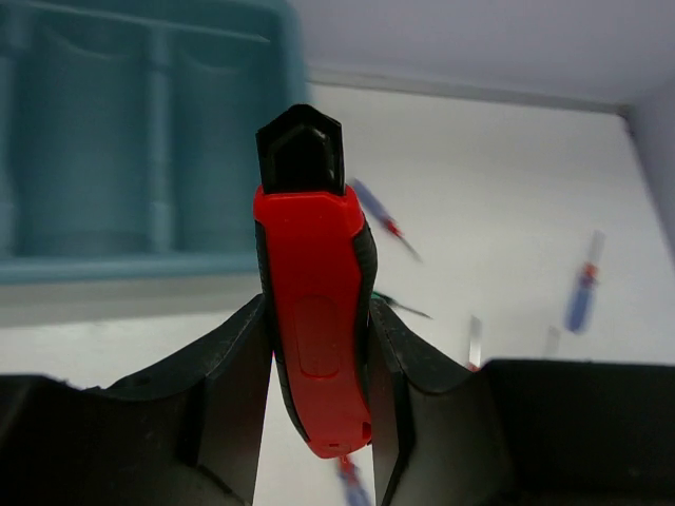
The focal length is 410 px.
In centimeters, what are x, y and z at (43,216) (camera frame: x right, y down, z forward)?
(-25.7, -3.8, 36.1)

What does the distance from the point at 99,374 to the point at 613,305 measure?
0.64 meters

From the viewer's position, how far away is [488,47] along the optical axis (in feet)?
1.78

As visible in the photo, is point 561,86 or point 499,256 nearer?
point 499,256

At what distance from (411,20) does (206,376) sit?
0.52 meters

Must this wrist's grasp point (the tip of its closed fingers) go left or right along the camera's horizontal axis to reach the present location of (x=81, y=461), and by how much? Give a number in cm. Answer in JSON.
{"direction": "left", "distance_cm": 2.1}

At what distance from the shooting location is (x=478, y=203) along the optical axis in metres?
0.55

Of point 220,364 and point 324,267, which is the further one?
point 324,267

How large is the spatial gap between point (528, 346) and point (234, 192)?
40.2cm

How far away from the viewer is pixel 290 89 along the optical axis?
0.40 metres

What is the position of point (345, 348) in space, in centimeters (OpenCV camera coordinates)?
(0.4, 2.7, 12.5)

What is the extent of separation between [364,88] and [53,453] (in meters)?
0.57

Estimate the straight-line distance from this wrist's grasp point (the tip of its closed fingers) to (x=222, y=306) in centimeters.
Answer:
28.4

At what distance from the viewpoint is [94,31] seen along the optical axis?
0.40 metres

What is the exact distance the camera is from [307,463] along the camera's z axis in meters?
0.40

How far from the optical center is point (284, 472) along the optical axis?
0.39 m

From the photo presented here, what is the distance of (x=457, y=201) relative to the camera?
54.3 centimetres

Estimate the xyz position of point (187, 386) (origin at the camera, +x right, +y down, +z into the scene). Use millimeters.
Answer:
(-24, 21, 68)

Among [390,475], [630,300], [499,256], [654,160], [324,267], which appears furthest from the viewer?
[654,160]

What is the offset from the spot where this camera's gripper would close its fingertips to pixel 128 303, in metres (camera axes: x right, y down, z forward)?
(-0.187, 0.024, 0.235)

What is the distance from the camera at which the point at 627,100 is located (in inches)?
28.15

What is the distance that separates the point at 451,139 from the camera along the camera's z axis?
571 millimetres

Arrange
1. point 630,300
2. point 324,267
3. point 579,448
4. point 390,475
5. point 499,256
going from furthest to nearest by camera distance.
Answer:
point 630,300 → point 499,256 → point 324,267 → point 390,475 → point 579,448

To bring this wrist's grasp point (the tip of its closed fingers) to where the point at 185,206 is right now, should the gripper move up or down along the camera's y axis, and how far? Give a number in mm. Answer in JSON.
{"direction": "up", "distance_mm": 70}

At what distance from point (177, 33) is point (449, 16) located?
0.31m

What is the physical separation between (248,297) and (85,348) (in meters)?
0.15

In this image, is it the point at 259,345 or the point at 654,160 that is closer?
the point at 259,345
